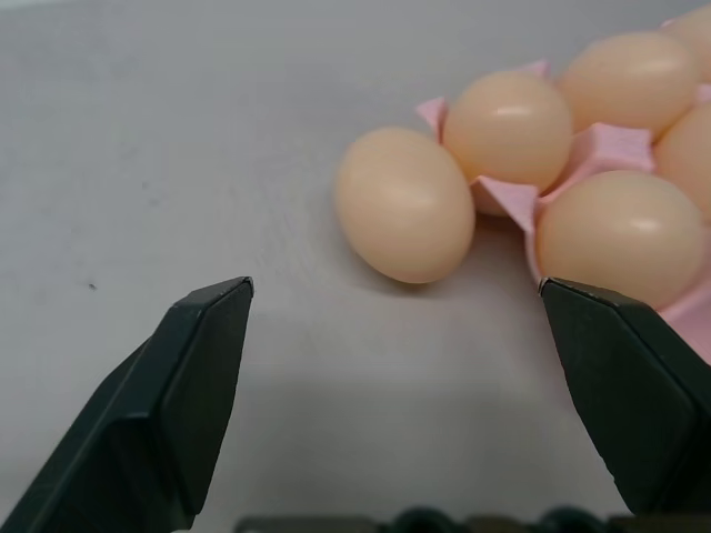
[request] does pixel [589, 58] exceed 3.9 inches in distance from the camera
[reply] yes
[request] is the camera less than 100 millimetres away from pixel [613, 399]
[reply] yes
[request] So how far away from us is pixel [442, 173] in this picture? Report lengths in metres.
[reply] I'd say 0.114 metres.
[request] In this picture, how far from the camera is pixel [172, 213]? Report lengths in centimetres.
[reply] It's about 14.2 centimetres away.
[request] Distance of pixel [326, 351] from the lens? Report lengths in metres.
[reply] 0.118 metres.
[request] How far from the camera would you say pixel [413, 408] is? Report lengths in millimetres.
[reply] That's 110 millimetres.
